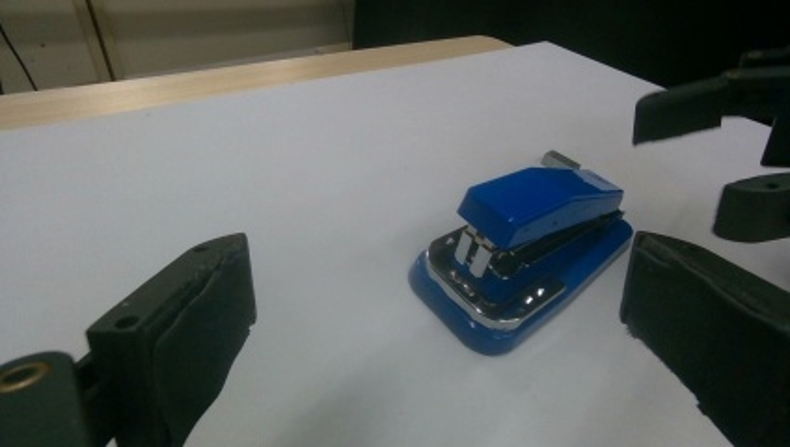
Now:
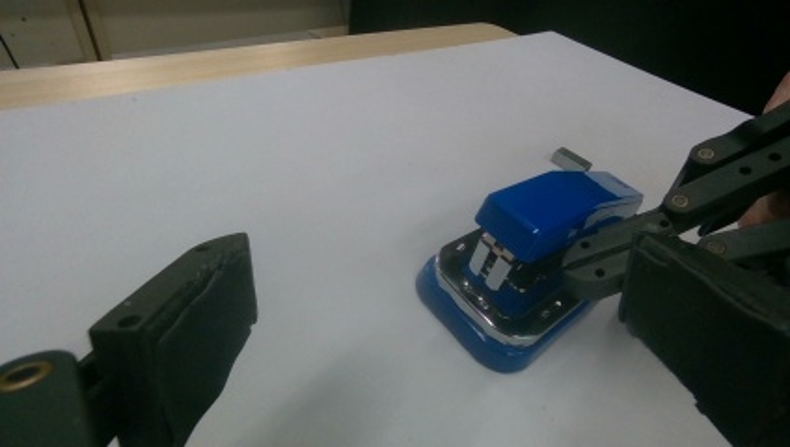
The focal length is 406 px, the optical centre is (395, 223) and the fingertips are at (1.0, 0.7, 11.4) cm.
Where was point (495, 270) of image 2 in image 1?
[478, 258]
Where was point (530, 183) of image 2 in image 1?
[509, 177]
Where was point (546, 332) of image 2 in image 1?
[530, 316]
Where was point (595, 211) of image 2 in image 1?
[569, 203]
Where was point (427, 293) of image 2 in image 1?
[419, 284]
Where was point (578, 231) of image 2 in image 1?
[555, 222]
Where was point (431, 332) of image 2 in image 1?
[421, 320]
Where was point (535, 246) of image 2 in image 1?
[511, 234]
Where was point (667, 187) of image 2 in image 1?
[654, 185]
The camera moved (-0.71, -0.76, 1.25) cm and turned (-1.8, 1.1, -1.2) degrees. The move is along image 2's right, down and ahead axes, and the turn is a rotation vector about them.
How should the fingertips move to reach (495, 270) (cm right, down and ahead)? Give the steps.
Match in image 1: (478, 258)
Lens distortion: small
Without the rotation = (478, 258) rotated by (1.8, -1.1, 1.2) degrees = (469, 247)
Parallax in x = 469 - 495 = -26 px
Pixels from centre = 469 - 395 = 74 px
Depth = (focal length × move right - pixels from centre × move ahead) / parallax = (406 × (-0.71) - 74 × 1.25) / (-26) = (-288.26 - 92.5) / (-26) = -380.76 / (-26) = 14.6 cm
Right of the camera = (x - centre x) × depth / focal length = (495 - 395) × 14.6 / 406 = 3.6 cm
Down from the camera = (y - centre y) × depth / focal length = (270 - 223) × 14.6 / 406 = 1.7 cm
Offset = (right, down, depth) - fingertips = (3.6, 1.7, 14.6) - (1.0, 0.7, 11.4) = (2.6, 1.0, 3.2) cm
Is that point where the fingertips would close? no
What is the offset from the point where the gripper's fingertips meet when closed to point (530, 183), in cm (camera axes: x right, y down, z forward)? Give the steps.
Match in image 1: (509, 177)
Lens distortion: small
Without the rotation = (509, 177) rotated by (1.8, -1.1, 1.2) degrees = (502, 167)
Parallax in x = 502 - 530 = -28 px
Pixels from centre = 502 - 395 = 107 px
Depth = (focal length × move right - pixels from centre × move ahead) / parallax = (406 × (-0.71) - 107 × 1.25) / (-28) = (-288.26 - 133.75) / (-28) = -422.01 / (-28) = 15.1 cm
Right of the camera = (x - centre x) × depth / focal length = (530 - 395) × 15.1 / 406 = 5.0 cm
Down from the camera = (y - centre y) × depth / focal length = (183 - 223) × 15.1 / 406 = -1.5 cm
Offset = (right, down, depth) - fingertips = (5.0, -1.5, 15.1) - (1.0, 0.7, 11.4) = (4.0, -2.2, 3.7) cm
Is that point where the fingertips would close? no
